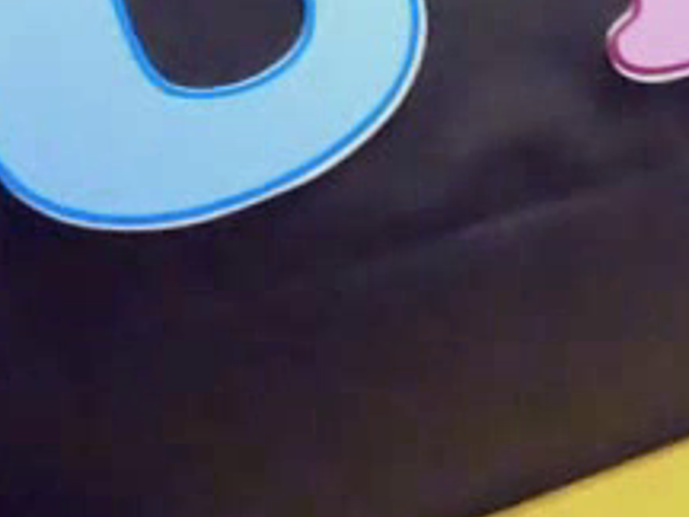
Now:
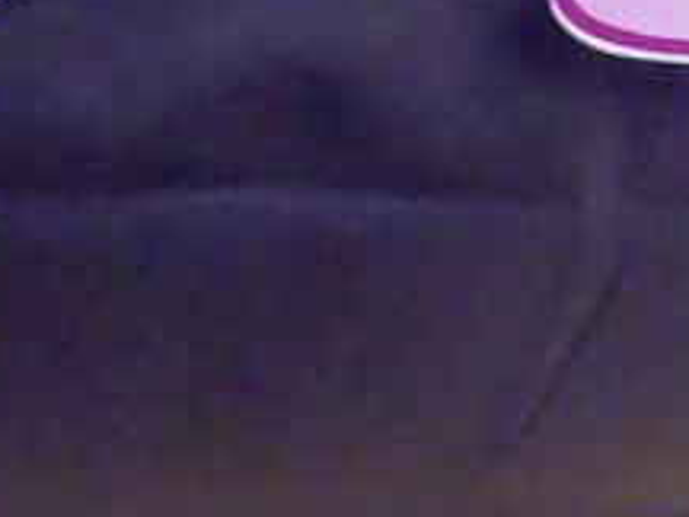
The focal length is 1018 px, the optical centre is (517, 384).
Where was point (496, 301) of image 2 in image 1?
[662, 245]
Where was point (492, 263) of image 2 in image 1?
[649, 222]
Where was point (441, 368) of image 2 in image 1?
[648, 299]
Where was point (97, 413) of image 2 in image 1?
[449, 397]
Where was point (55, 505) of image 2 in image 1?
[438, 475]
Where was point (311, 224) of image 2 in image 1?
[537, 233]
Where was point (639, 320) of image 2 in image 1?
out of view
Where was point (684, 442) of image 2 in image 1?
out of view
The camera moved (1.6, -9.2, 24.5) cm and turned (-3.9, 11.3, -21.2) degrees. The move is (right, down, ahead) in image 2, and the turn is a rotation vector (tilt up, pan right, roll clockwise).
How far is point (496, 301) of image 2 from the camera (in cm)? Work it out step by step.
In image 1: (662, 245)
Lens distortion: too large to triangulate
Estimated depth ≈ 43.3 cm
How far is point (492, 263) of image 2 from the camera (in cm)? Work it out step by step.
In image 1: (649, 222)
Lens distortion: too large to triangulate
Estimated depth ≈ 41.9 cm
